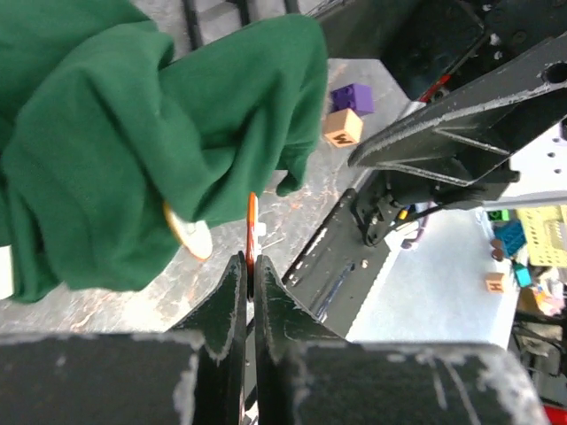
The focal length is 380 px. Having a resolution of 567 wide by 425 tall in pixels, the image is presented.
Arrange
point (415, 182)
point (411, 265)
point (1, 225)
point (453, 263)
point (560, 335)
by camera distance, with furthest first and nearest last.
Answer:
point (560, 335) → point (453, 263) → point (411, 265) → point (415, 182) → point (1, 225)

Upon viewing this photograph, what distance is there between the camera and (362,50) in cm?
21.4

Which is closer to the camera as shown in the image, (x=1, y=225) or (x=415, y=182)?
(x=1, y=225)

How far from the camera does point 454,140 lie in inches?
7.20

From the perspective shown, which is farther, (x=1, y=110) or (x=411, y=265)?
(x=411, y=265)

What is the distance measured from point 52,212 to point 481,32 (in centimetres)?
22.5

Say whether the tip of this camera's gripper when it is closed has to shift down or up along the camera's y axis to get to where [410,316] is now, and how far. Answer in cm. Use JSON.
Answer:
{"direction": "down", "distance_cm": 13.0}

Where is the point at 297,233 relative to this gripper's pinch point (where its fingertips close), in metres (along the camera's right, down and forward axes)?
(0.026, 0.003, 0.255)

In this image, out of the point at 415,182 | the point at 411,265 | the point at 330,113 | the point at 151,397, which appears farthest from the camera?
the point at 411,265

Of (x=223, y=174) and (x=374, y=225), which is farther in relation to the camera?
(x=374, y=225)

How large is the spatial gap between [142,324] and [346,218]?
0.905 ft

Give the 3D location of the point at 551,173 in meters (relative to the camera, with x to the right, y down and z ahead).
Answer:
(0.281, -0.041, 0.420)

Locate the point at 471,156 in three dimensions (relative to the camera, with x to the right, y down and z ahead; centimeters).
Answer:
(9.4, -2.8, 19.9)

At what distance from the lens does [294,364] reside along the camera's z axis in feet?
0.11

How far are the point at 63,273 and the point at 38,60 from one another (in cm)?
12.5

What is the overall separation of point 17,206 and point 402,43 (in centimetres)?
22.3

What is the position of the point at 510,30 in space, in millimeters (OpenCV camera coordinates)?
(104, -84, 182)

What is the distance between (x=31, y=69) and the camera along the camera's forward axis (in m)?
0.21

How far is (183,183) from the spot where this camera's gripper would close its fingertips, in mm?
54

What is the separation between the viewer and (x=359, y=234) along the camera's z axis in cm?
48.5

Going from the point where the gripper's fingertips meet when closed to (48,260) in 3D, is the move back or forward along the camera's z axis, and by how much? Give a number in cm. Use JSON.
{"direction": "forward", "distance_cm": 4.1}

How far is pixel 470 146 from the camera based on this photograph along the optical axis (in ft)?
0.65

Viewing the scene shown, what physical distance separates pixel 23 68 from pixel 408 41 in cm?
21.7

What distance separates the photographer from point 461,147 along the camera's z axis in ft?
0.64

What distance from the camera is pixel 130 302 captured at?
267mm

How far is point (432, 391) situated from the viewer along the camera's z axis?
0.103ft

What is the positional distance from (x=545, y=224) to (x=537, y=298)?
269.7cm
